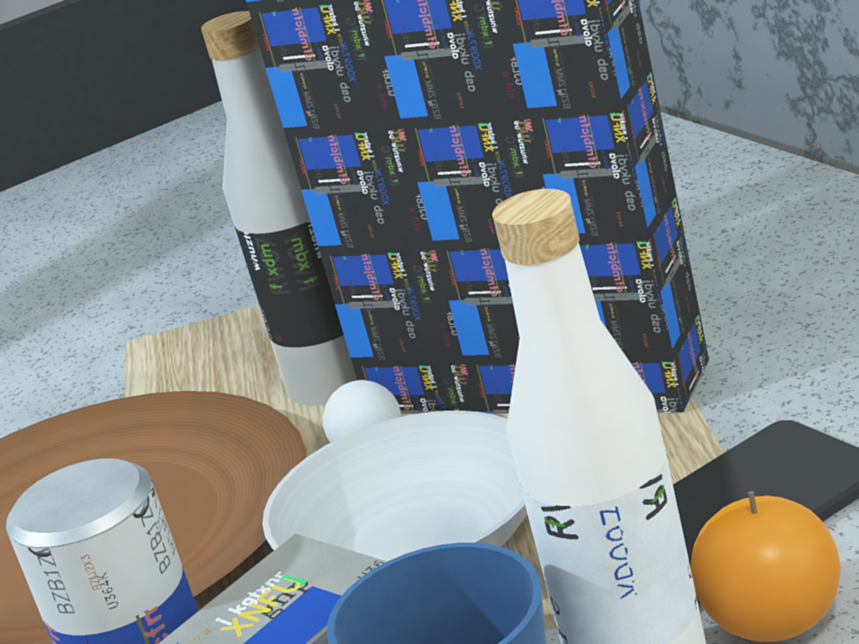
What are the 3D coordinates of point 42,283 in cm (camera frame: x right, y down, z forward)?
(-28.7, -2.9, 137.7)

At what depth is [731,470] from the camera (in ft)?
3.013

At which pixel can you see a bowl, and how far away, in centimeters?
[403,487], 97.7 centimeters

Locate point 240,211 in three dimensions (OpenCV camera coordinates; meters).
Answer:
(-0.107, -0.062, 1.052)

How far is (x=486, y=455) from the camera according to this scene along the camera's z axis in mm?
963

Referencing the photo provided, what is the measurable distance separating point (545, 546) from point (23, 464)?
452 millimetres

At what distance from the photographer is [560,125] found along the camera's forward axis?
93.4 centimetres

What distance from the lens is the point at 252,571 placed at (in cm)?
82.5

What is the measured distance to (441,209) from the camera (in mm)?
986

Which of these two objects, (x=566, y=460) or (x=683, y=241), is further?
(x=683, y=241)

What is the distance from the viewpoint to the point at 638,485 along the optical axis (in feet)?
2.387

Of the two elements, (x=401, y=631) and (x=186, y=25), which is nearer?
(x=401, y=631)

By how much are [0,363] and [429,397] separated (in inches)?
14.25

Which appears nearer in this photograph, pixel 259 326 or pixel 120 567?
pixel 120 567

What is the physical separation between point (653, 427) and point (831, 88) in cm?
65.7

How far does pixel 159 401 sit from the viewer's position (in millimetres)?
1116

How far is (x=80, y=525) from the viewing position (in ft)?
2.597

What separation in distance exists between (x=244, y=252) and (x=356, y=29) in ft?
0.586
